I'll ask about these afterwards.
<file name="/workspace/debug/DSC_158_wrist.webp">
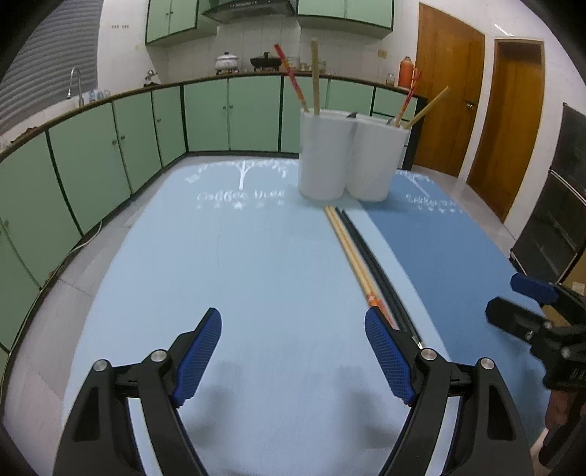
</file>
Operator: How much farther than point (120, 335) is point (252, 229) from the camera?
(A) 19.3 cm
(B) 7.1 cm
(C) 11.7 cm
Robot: C
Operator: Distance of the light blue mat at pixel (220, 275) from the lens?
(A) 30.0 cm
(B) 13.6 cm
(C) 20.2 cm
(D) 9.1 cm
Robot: C
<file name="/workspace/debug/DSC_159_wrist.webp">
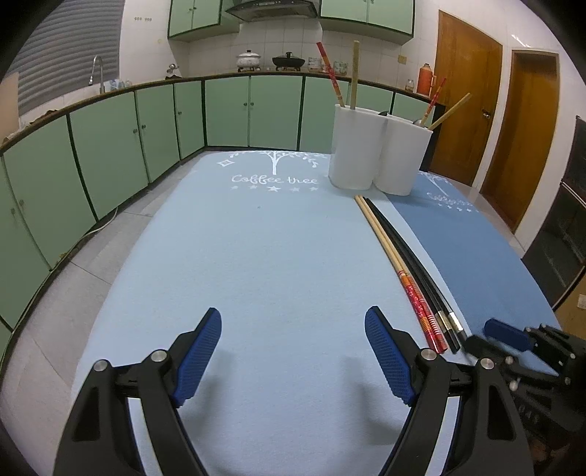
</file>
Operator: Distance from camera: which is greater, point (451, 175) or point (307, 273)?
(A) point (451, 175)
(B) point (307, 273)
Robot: A
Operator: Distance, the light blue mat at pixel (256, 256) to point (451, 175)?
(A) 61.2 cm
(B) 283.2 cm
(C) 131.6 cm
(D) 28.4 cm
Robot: B
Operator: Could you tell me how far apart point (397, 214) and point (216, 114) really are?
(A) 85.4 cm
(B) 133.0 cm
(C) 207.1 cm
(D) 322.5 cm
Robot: C
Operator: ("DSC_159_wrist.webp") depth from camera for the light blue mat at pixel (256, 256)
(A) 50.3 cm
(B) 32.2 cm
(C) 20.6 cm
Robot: C
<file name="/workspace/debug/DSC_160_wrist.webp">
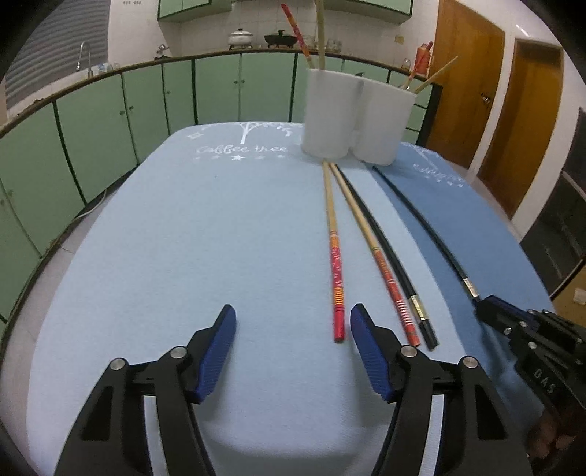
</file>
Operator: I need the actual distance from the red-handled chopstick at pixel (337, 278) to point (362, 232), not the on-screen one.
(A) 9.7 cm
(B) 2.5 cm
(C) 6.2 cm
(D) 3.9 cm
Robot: C
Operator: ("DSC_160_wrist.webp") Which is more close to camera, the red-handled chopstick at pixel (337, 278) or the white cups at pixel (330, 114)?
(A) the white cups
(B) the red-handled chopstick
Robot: B
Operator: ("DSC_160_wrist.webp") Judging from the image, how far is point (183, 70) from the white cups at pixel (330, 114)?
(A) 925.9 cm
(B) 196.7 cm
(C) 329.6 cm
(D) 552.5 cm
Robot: B
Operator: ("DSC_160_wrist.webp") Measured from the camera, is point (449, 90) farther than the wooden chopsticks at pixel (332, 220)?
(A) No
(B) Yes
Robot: B
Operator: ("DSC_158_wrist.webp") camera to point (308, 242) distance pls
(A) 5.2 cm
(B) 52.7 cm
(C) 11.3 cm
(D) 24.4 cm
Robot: D
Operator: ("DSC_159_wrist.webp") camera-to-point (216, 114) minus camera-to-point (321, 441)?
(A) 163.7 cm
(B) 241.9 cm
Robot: A
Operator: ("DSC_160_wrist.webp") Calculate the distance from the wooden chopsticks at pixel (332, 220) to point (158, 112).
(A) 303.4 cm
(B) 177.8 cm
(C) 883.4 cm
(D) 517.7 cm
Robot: B
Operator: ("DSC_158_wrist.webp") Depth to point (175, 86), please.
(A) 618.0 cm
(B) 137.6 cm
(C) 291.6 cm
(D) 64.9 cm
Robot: B
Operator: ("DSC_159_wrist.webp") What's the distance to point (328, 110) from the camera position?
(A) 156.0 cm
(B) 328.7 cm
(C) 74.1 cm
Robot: A
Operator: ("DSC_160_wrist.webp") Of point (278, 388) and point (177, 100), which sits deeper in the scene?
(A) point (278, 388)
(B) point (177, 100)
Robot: B
